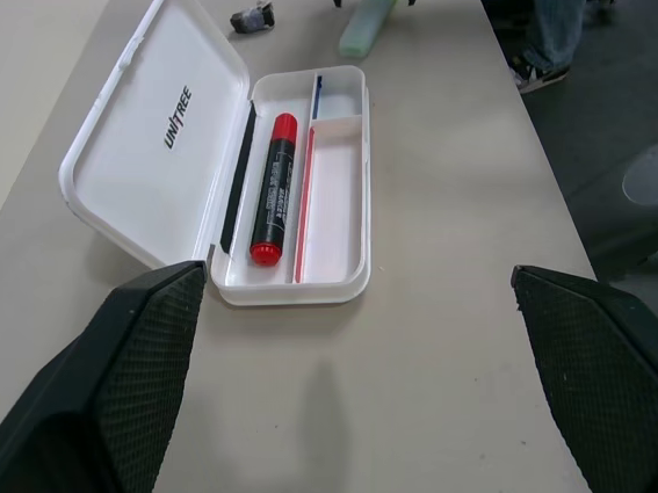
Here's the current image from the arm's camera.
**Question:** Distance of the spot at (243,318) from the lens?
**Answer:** From the lens, the spot at (243,318) is about 24.4 cm away.

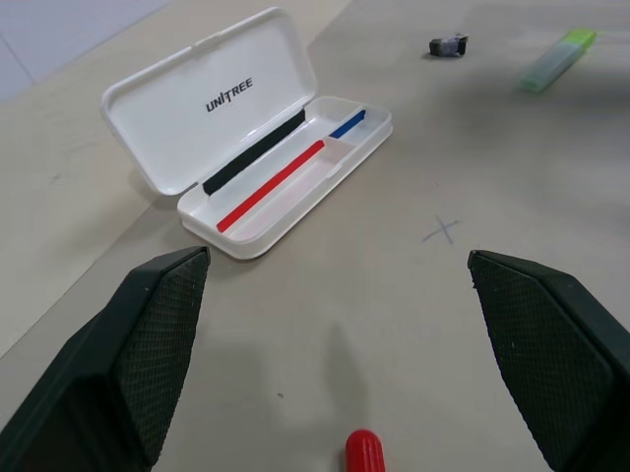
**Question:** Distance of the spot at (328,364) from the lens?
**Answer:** From the lens, the spot at (328,364) is about 20.4 cm away.

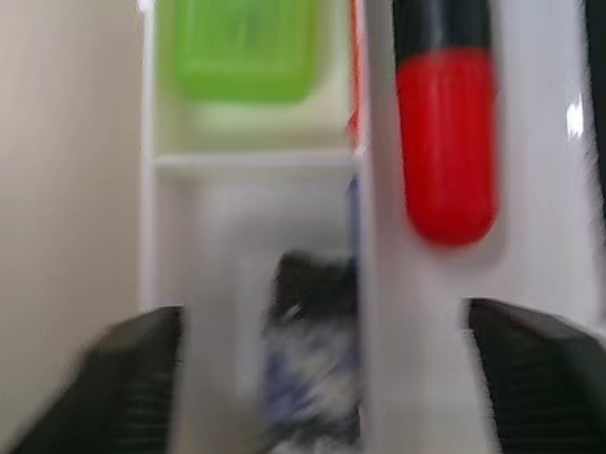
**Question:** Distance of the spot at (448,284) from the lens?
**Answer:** From the lens, the spot at (448,284) is about 12.2 cm away.

